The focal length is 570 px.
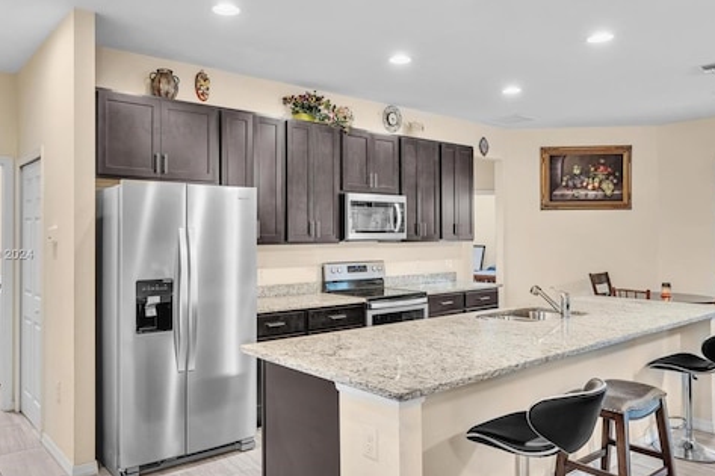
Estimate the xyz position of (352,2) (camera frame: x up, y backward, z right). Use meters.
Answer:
(1.34, -3.27, -0.03)

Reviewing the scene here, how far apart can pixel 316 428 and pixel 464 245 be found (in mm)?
4568

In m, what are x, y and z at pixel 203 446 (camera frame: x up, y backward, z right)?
(-1.33, -3.52, -0.98)

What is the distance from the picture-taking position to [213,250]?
3.59 m

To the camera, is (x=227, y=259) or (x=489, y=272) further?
(x=489, y=272)

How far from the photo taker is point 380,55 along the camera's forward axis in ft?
13.8

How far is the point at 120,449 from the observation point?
10.5 feet

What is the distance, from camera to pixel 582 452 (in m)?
3.35

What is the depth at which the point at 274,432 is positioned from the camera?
102 inches

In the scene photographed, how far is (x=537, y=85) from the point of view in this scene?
5.12 metres

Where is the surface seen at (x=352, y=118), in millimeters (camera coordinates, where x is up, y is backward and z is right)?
(1126, -5416, -51)

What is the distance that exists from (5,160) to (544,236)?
5844mm

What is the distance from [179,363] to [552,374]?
2159 mm

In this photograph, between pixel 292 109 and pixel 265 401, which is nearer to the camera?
pixel 265 401

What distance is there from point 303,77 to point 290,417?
3105 millimetres

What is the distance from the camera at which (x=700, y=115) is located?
6480 mm

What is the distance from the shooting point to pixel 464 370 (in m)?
2.16

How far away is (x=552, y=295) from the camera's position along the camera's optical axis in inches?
278

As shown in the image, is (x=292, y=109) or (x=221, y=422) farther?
(x=292, y=109)

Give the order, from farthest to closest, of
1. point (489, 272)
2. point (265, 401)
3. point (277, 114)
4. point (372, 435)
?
point (489, 272) > point (277, 114) > point (265, 401) > point (372, 435)

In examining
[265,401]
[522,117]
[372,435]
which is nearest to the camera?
[372,435]

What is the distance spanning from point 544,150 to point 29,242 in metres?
5.70

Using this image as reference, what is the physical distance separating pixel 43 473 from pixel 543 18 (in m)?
4.13
